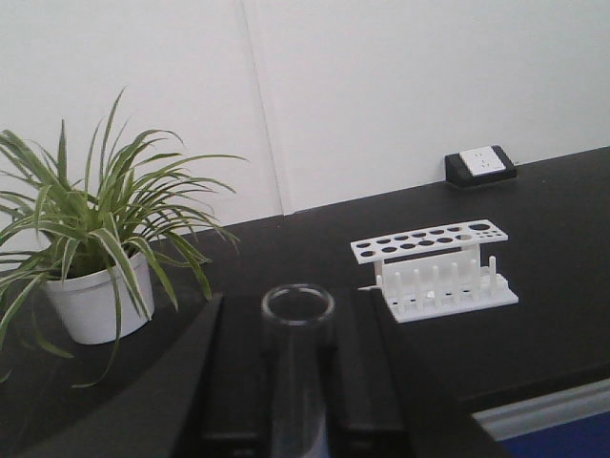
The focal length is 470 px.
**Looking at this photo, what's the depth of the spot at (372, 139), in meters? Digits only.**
1.182

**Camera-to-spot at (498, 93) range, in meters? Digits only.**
1.196

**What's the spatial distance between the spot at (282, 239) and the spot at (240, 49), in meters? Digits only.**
0.439

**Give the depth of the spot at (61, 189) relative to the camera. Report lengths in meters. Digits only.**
0.731

